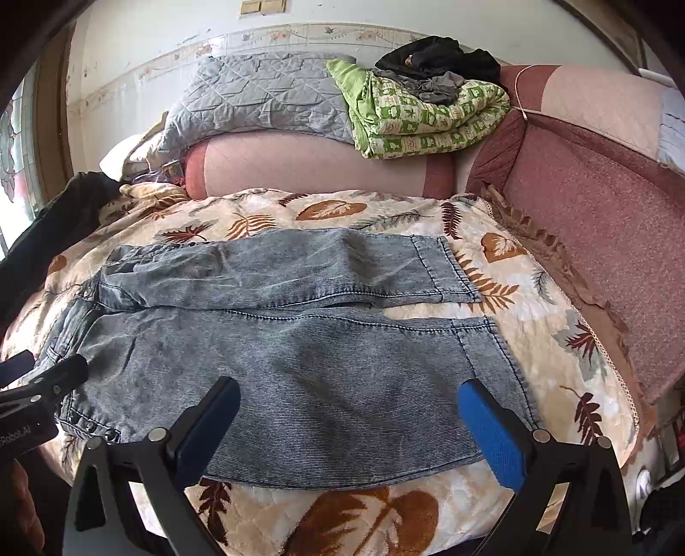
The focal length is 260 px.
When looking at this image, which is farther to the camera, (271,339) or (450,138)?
(450,138)

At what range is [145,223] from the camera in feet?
1.584

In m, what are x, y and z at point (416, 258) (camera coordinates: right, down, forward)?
(0.108, -0.067, 0.396)

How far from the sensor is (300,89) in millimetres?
509

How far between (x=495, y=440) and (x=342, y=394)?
15.7cm

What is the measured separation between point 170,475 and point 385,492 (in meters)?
0.168

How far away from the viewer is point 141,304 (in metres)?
0.269

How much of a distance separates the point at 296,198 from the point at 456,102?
0.489m

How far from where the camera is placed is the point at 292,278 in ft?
1.063

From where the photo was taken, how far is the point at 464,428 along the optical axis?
18.8 centimetres

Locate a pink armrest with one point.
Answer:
[600,223]

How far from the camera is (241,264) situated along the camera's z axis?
33.9 centimetres

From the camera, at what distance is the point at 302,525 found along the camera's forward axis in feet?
0.459

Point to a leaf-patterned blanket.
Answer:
(343, 210)

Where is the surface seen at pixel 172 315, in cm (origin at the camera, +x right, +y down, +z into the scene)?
(-21.0, 1.7, 26.6)

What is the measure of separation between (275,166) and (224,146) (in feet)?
0.563

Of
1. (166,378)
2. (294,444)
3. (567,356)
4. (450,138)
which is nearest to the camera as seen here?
(294,444)

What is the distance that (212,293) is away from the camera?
0.286 m

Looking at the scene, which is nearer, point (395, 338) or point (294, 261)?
point (395, 338)
